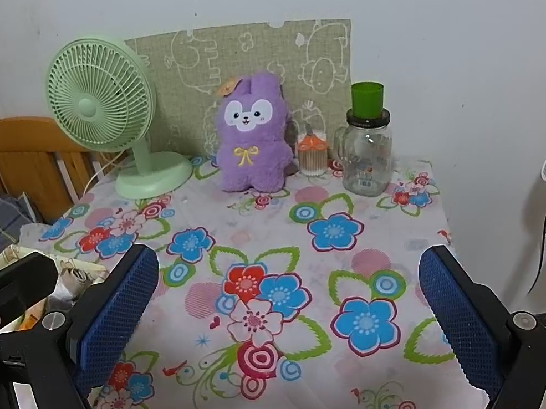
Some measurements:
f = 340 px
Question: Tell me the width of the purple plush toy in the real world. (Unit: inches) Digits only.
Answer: 4.8

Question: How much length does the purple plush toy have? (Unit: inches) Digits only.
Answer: 8.5

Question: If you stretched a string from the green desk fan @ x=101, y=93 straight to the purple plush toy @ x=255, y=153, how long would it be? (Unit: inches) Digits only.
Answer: 11.2

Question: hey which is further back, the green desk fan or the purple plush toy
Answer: purple plush toy

